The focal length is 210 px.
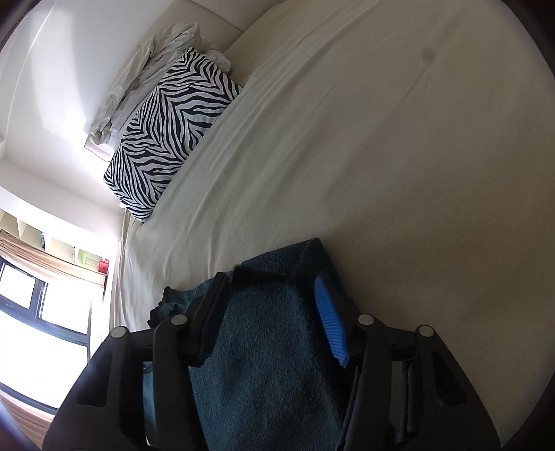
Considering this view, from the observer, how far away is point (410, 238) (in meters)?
0.116

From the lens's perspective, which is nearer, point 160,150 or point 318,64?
point 318,64

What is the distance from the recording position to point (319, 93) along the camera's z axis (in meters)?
0.232

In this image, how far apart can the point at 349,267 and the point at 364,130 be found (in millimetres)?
125

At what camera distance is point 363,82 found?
0.189 metres

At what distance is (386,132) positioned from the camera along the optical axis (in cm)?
15.3

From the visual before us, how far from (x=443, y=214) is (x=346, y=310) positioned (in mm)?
91

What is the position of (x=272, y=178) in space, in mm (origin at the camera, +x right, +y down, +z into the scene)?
(0, -50, 240)

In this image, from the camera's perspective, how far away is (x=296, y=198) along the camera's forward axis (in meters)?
0.202

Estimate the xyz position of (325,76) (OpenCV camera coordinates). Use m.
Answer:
(0.072, -0.199, 0.235)

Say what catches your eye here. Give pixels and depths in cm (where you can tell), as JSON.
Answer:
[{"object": "pillow", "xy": [167, 135], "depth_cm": 53.4}, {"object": "sheet", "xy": [399, 155], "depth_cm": 13.9}, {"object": "dark-framed bright window", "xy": [34, 330]}]

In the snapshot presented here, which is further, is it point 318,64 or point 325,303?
point 318,64

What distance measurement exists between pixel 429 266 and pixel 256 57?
68.5 centimetres

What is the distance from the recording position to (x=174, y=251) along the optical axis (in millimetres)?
369

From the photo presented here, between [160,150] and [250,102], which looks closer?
[250,102]

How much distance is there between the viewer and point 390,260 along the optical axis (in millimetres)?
121

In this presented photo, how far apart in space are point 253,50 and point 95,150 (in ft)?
4.883

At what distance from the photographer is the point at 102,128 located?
59.3cm
